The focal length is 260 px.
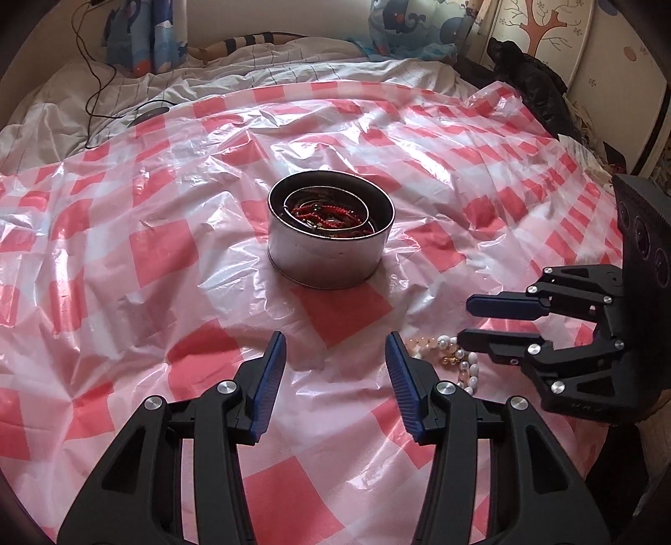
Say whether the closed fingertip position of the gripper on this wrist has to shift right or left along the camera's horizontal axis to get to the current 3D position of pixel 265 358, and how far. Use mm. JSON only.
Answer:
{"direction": "left", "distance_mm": 27}

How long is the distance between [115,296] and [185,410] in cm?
14.5

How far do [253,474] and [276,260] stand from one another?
0.489ft

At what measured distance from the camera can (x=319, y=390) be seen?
0.487 feet

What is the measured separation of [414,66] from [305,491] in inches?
40.67

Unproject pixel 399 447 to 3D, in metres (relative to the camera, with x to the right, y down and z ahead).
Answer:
(0.041, 0.108, 0.129)

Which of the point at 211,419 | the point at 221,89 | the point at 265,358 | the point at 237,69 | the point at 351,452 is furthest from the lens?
the point at 237,69

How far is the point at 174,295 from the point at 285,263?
8.9 cm

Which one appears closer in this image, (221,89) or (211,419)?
(211,419)

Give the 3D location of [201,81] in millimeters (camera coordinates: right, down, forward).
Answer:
(-337, -488, 458)

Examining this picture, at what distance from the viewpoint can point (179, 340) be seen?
0.155m

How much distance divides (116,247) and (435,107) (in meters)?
0.711

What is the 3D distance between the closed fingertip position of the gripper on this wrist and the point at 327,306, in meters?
0.052

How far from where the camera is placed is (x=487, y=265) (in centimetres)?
22.9

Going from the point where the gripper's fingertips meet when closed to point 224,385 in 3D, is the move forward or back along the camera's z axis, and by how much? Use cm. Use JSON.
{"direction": "back", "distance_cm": 5.4}

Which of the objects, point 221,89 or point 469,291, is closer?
point 469,291

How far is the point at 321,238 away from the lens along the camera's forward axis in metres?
0.157

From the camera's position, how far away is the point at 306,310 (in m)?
0.176

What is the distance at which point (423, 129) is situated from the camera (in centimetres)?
42.5

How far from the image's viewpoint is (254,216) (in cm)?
22.7

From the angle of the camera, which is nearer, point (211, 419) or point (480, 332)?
point (211, 419)

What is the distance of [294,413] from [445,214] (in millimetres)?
244

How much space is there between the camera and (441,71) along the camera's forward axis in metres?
0.681

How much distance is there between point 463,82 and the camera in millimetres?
690

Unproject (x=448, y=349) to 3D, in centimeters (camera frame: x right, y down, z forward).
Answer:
(8.7, 5.8, 17.6)

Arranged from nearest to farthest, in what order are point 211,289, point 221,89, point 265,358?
point 265,358, point 211,289, point 221,89

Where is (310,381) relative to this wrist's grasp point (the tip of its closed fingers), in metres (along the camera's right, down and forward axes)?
(-0.014, 0.033, 0.021)
